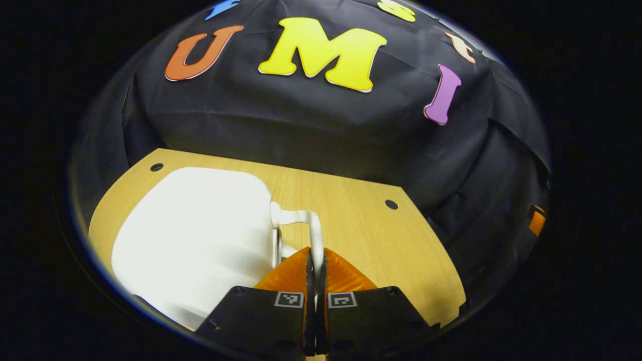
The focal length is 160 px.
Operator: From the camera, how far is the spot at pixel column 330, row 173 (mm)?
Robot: 574
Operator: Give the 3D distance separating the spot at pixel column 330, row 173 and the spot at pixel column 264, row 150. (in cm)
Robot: 25.0
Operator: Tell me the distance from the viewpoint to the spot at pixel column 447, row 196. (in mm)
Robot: 638
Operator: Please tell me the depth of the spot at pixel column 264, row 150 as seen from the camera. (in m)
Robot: 0.489
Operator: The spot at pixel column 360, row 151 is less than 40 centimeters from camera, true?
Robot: no
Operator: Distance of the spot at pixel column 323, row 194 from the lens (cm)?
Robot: 47.7
